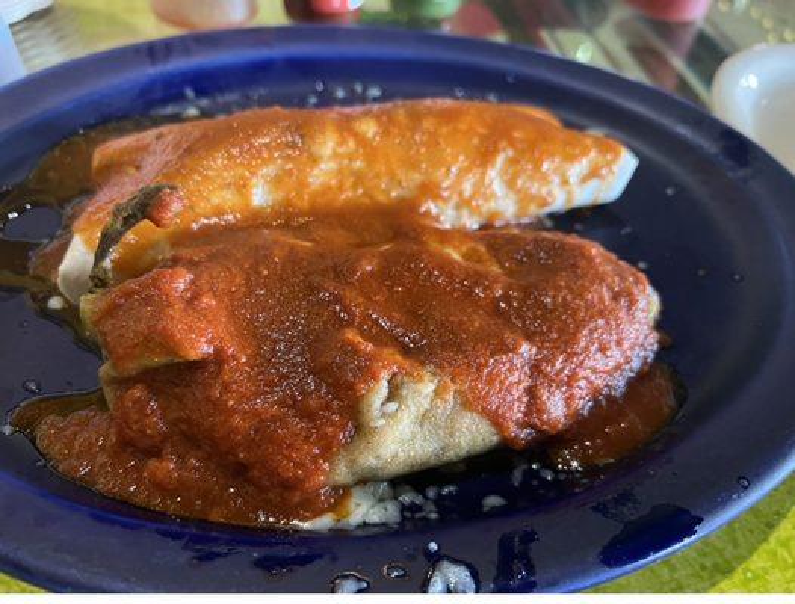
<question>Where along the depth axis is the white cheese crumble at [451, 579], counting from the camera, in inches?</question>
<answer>11.8 inches</answer>
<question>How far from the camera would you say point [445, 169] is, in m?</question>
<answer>0.410 metres</answer>
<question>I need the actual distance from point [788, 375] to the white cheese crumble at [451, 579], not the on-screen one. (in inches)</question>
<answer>4.9 inches</answer>
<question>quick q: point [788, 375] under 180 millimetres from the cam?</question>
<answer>No</answer>
